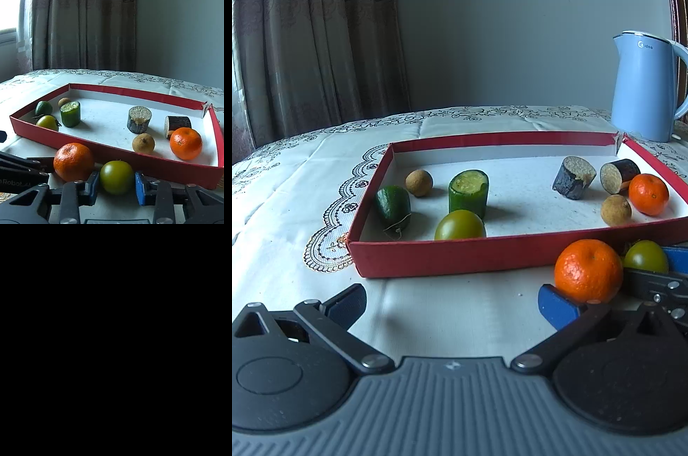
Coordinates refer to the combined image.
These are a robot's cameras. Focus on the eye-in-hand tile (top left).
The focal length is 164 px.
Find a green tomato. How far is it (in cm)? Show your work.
Location: (117, 177)
Endpoints: (117, 160), (117, 195)
Size in the image = 195 - 160 = 35 px
True size ≈ 2.9 cm
Depth = focal length × true size / size in the image = 164 × 2.9 / 35 = 13.6 cm
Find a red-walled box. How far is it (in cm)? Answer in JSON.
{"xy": [164, 166], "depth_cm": 15.8}
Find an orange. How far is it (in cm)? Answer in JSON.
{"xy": [186, 143], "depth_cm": 18.7}
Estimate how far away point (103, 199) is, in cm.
15.3
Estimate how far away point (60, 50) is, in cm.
81.8
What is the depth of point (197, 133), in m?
0.20
